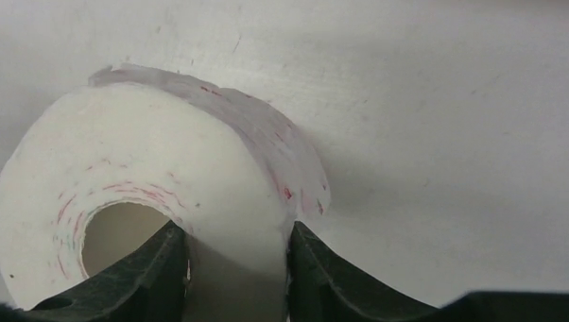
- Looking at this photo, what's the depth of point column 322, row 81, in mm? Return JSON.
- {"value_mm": 305}
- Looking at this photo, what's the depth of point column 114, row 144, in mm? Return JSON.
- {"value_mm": 127}
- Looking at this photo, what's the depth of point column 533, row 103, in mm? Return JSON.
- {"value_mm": 291}
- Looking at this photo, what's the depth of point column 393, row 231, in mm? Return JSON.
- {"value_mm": 305}
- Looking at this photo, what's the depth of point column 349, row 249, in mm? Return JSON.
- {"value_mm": 309}
